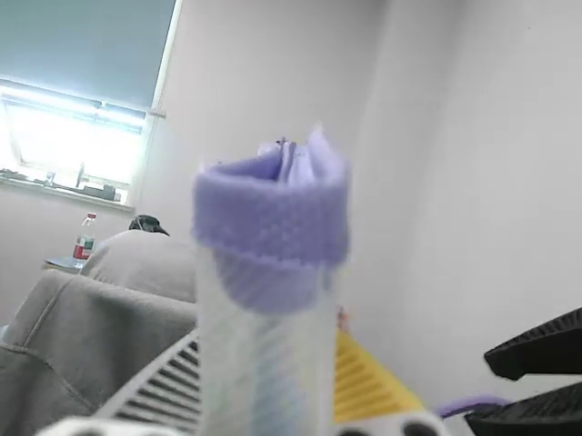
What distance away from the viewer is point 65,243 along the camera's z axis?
253.6cm

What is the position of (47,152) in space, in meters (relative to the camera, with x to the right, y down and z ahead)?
(-1.456, -0.382, 2.590)

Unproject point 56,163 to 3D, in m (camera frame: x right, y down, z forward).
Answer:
(-1.399, -0.314, 2.590)

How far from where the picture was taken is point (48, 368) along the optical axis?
47.6 centimetres

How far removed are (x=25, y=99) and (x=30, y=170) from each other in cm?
44.9

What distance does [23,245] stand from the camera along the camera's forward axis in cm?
251.7

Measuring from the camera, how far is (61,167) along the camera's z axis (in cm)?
259.1

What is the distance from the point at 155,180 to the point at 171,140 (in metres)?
0.272

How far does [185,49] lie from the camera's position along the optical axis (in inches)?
105.74

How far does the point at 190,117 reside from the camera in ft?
8.656

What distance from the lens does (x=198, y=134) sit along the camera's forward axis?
103.32 inches

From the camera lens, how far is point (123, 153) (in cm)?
262.7

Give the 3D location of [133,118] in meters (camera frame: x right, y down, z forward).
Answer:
(-0.928, -0.595, 2.601)

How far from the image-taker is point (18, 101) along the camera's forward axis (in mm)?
2600
